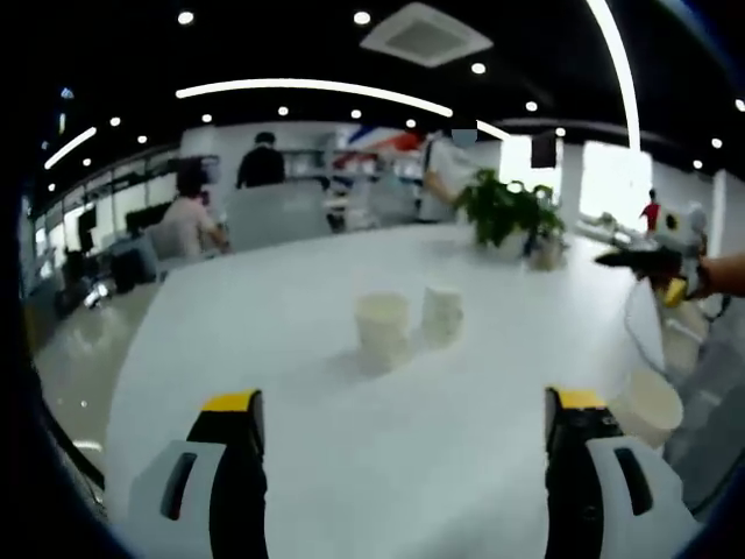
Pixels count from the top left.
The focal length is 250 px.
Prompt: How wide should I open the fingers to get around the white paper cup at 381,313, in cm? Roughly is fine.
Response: I'd say 6 centimetres.

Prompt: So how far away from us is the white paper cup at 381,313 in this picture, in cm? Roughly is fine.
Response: Roughly 30 centimetres.

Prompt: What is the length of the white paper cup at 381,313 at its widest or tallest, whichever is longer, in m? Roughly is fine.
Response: 0.10 metres, roughly.

